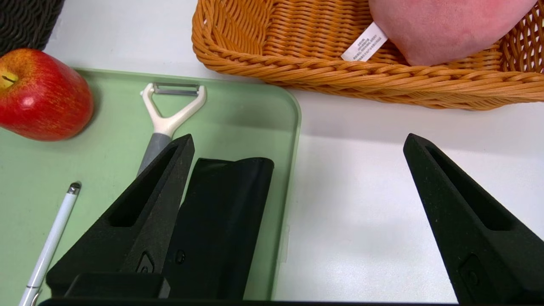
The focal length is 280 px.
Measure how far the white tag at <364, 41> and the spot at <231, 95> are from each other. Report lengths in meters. approx. 0.139 m
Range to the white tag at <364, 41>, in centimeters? approx. 25.3 cm
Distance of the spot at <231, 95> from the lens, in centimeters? approx. 28.9 cm
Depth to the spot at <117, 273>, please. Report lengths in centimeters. approx. 6.2 cm
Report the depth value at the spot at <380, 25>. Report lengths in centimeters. approx. 24.3 cm
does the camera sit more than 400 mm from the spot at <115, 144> no
